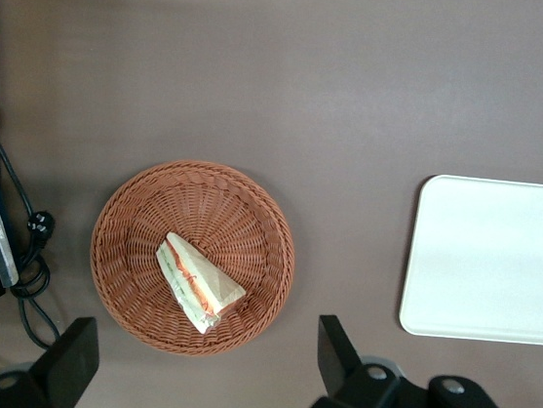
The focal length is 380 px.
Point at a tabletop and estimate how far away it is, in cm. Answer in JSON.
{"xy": [332, 73], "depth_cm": 55.4}
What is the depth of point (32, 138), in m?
0.565
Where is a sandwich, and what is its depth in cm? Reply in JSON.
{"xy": [198, 283], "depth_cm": 50.2}
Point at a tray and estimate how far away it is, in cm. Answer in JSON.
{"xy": [488, 260], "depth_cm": 60.1}
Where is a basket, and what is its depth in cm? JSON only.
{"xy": [138, 239], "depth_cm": 57.6}
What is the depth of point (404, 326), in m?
0.614
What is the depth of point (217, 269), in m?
0.561
